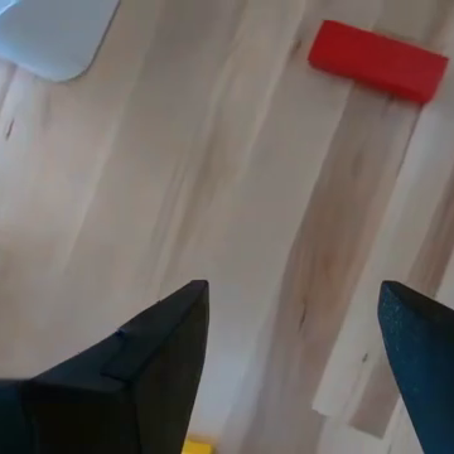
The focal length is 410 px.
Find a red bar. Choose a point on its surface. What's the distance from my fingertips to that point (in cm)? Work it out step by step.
Where the fingertips would meet: at (302, 302), depth: about 11.0 cm
Red bar: at (360, 56), depth: about 23.5 cm
Forward = object depth - fingertip depth = 23.5 - 11.0 = 12.5 cm
Right of the fingertips: about 4.5 cm
Down from the fingertips: about -12.0 cm
Total distance = sqrt(forward^2 + right^2 + down^2) = sqrt(12.5^2 + 4.5^2 + (-12.0)^2) = 17.9 cm
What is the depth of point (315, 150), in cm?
24.9
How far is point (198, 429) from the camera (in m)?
0.251
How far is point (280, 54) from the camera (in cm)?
25.6
